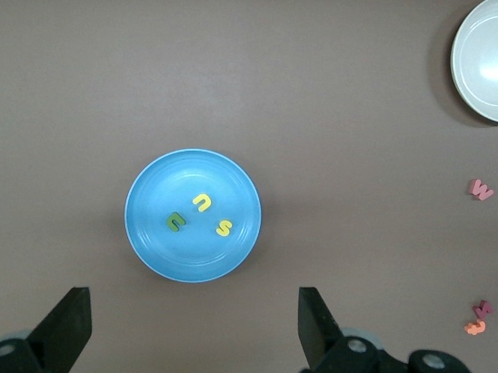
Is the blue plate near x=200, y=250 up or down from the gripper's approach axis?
down

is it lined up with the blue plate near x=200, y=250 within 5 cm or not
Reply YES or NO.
NO.

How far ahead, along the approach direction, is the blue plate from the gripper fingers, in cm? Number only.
35.9

